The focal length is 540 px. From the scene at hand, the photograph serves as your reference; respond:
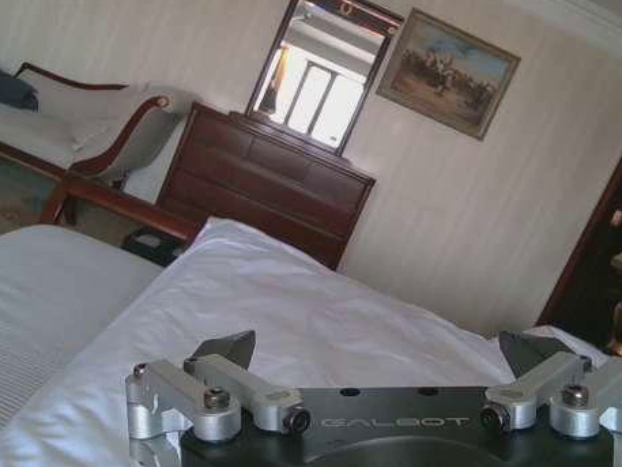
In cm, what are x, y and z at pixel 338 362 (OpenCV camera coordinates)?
(5.7, 26.1, 108.9)

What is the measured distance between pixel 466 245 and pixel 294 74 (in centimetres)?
166.0

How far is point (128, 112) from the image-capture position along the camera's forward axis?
292.4cm

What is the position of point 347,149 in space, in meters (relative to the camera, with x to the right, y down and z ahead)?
(0.253, -0.570, 3.612)

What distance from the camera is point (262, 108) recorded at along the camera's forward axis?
11.597 ft

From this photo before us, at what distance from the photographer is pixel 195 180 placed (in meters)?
3.22

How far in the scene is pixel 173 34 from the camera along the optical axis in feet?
11.48

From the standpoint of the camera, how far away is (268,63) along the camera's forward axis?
11.389 ft

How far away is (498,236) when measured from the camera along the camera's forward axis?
3.70 metres

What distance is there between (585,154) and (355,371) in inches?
125.21

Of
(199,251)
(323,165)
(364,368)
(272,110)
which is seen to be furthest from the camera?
(272,110)

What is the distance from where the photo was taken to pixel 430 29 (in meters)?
3.44

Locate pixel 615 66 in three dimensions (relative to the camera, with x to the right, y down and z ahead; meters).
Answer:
(2.066, -1.135, 3.452)

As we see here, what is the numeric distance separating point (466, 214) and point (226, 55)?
6.353 feet

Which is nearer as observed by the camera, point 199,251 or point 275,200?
point 199,251

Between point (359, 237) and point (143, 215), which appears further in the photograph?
point (359, 237)

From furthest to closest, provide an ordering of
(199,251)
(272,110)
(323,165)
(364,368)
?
(272,110) → (323,165) → (199,251) → (364,368)

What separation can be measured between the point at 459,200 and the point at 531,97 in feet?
2.79

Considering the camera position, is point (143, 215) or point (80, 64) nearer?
point (143, 215)

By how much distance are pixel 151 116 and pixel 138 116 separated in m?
0.09

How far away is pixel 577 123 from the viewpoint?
3.53 m

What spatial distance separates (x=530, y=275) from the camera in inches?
147.28

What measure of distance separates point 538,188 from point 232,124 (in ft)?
6.95
